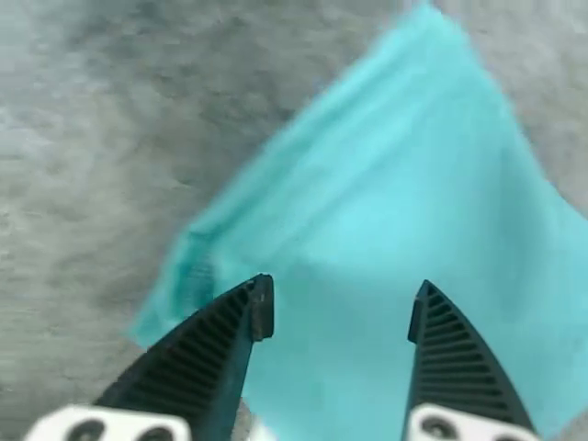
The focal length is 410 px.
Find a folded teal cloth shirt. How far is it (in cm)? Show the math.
Pixel: (386, 211)
Edges: (266, 424), (541, 169)
Size in the image = sqrt((541 - 266)**2 + (424 - 169)**2) = 375 px
True size ~ 15.5 cm
Distance = focal length * true size / size in the image = 410 * 15.5 / 375 = 16.9 cm
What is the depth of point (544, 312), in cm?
18.3
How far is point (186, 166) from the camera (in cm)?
16.0
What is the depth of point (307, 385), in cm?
17.1
